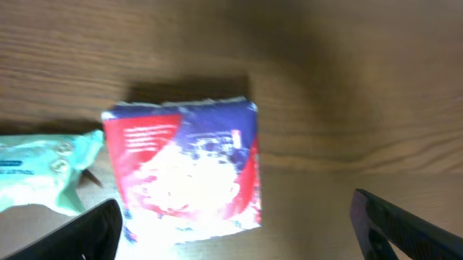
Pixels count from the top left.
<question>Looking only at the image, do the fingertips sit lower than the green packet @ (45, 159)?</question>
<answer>yes</answer>
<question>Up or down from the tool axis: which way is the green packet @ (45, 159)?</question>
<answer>down</answer>
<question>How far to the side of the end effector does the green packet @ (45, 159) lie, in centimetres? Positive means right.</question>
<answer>-14.9</answer>
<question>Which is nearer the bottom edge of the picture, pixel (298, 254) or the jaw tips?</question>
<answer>pixel (298, 254)</answer>
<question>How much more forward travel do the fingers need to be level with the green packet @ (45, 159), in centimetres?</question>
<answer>8.8</answer>
